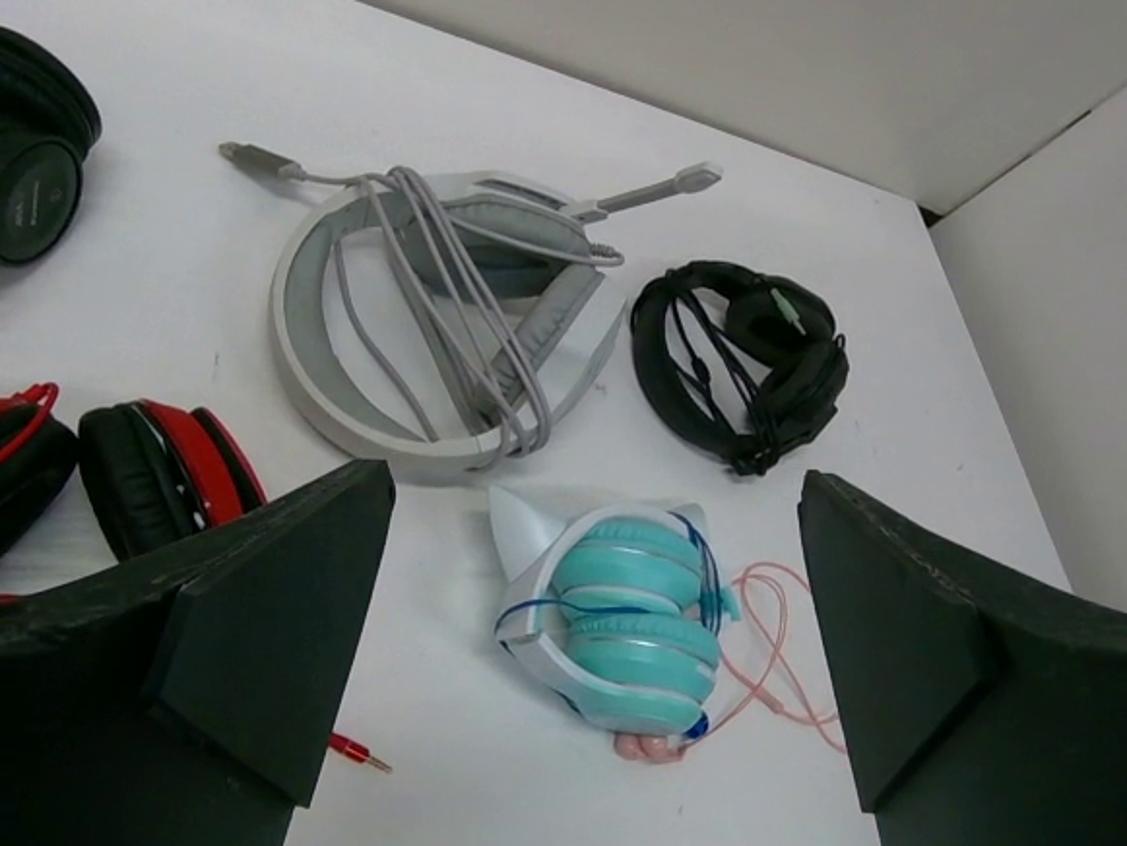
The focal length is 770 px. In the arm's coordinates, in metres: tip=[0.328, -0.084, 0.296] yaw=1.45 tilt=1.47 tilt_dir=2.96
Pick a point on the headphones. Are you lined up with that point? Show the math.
Headphones: pixel (49, 117)
Where the gripper would land if lowered vertically: (277, 708)
Offset right in the image ≈ -0.171 m
Offset up in the image ≈ 0.229 m
Image right, in the arm's axes = (cos(yaw), sin(yaw)) = (cos(1.45), sin(1.45)) = (0.121, 0.993)
Image up, in the arm's axes = (-sin(yaw), cos(yaw)) = (-0.993, 0.121)
Move = offset right * image right + offset up * image up = -0.171 * (0.121, 0.993) + 0.229 * (-0.993, 0.121) = (-0.248, -0.142) m
Target = tip + move = (0.328, -0.084) + (-0.248, -0.142) = (0.080, -0.226) m
Length of the move = sqrt((-0.248)^2 + (-0.142)^2) = 0.286 m
Lined up (within 0.02 m)? 0.286 >= 0.02, so no
